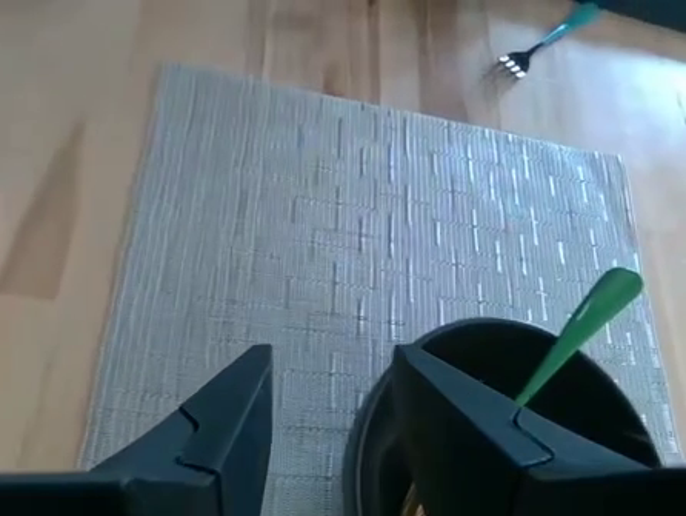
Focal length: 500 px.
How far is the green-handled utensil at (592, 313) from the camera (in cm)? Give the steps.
Real size ≈ 6.3 cm
Opposite edges: (533, 373), (634, 272)
Size in the image = √((634 − 533)² + (373 − 272)²) = 143 px
Depth = focal length × real size / size in the image = 500 × 6.3 / 143 = 22.0 cm
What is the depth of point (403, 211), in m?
0.332
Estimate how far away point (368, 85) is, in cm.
36.4
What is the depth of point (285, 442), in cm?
26.3
